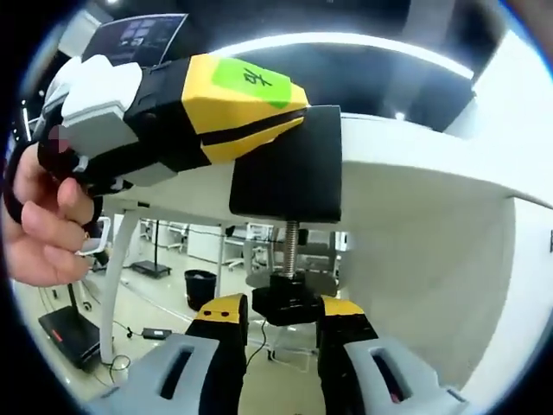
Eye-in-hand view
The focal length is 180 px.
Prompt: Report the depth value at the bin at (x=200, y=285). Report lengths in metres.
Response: 1.127 metres

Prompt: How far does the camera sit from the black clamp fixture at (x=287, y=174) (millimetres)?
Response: 75 millimetres

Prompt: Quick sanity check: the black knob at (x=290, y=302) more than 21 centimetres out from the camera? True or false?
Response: false

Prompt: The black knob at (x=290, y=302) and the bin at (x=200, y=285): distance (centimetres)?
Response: 130.8 centimetres

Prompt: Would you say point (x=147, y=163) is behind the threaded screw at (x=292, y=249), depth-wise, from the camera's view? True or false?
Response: false

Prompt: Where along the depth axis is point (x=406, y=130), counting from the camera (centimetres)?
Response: 6.8 centimetres

